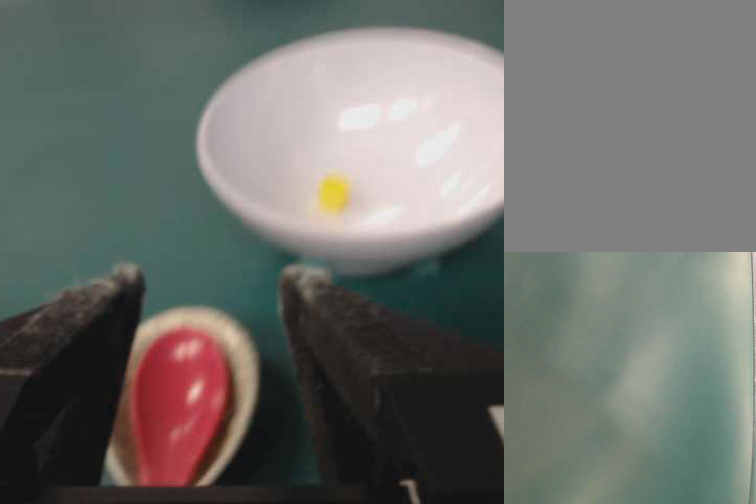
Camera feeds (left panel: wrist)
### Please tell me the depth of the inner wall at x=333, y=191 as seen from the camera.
34.2 centimetres.

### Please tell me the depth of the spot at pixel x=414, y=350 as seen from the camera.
9.7 centimetres.

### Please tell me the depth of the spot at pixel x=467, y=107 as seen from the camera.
35.2 centimetres.

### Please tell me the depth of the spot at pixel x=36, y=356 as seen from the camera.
9.5 centimetres.

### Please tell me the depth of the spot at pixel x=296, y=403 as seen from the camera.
28.9 centimetres.

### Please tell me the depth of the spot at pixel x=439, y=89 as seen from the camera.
36.0 centimetres.

